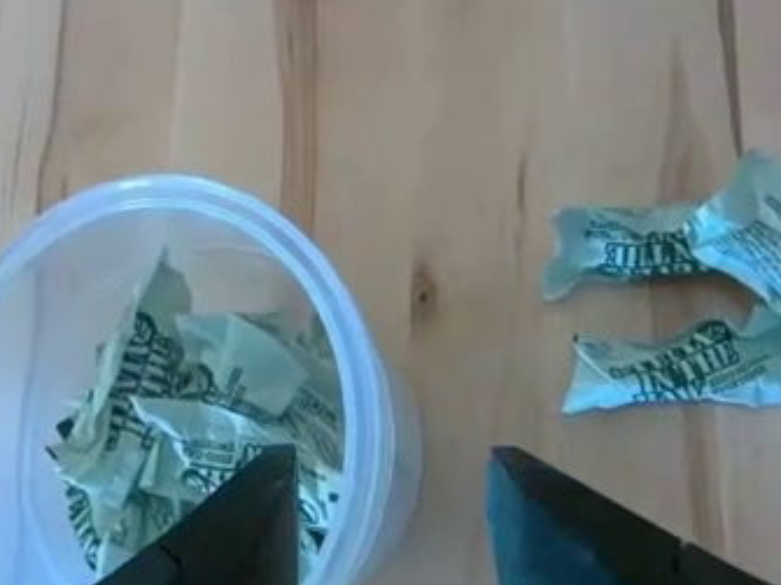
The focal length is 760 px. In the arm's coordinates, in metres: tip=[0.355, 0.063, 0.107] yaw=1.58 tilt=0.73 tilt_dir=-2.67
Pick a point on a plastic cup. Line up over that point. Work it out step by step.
Plastic cup: pixel (52, 294)
Spot straight below the gripper: (506, 519)
Gap right in the picture ≈ -0.084 m
Gap up in the picture ≈ 0.047 m
Picture right, in the arm's axes = (cos(yaw), sin(yaw)) = (cos(1.58), sin(1.58)) = (-0.009, 1.000)
Picture up, in the arm's axes = (-sin(yaw), cos(yaw)) = (-1.000, -0.009)
Move = gap right * picture right + gap up * picture up = -0.084 * (-0.009, 1.000) + 0.047 * (-1.000, -0.009) = (-0.046, -0.084) m
Goal = tip + move = (0.355, 0.063) + (-0.046, -0.084) = (0.309, -0.021) m
Distance to move = sqrt((-0.046)^2 + (-0.084)^2) = 0.096 m
Lined up before the move (within 0.02 m)? 0.096 >= 0.02, so no
